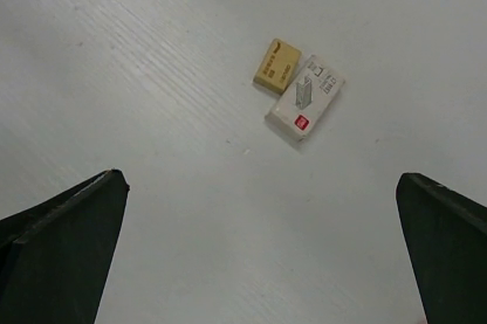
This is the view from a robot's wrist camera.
real length of the tan eraser at [276, 64] (mm)? Reply in plain English.
Based on the photo, the length of the tan eraser at [276, 64] is estimated at 35 mm.
Please, the length of the white eraser at [306, 102] (mm)? Reply in plain English.
The physical length of the white eraser at [306, 102] comes to roughly 56 mm.
In the real world, how wide is the tan eraser at [276, 64] (mm)? Reply in plain English.
The breadth of the tan eraser at [276, 64] is about 23 mm.
To grasp the white eraser at [306, 102], what opening width is needed (mm)? Reply in plain English.
The white eraser at [306, 102] is roughly 28 mm across.
